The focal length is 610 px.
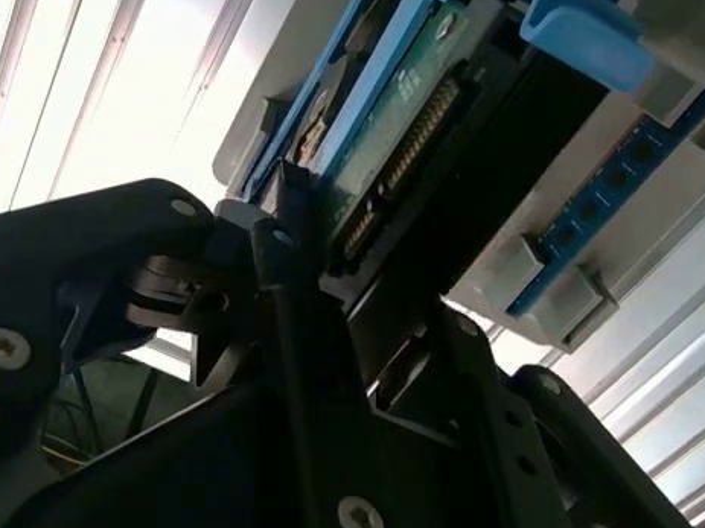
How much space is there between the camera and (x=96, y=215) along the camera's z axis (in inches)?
3.66

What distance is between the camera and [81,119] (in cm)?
27.4

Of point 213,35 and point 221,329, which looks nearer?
point 221,329

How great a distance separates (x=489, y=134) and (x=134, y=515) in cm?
7.9

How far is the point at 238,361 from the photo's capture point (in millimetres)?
99

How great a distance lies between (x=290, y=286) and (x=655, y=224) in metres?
0.261

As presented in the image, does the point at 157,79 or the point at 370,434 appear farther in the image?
the point at 157,79

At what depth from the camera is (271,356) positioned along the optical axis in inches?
3.36

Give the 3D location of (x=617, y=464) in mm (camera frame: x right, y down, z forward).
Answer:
(45, 34, 106)

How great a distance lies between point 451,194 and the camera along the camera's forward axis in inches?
4.28

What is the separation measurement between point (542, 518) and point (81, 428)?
1.599 meters

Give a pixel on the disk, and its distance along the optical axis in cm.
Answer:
(425, 113), 11.0 cm

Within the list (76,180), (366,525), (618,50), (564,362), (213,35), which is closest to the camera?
(366,525)

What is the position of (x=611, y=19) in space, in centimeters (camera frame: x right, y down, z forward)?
(3.7, -3.5, 9.0)

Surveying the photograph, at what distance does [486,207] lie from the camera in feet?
0.357

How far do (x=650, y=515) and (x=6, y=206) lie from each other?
308mm

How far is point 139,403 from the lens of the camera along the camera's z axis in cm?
140.3

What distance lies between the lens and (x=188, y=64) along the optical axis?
0.865 feet
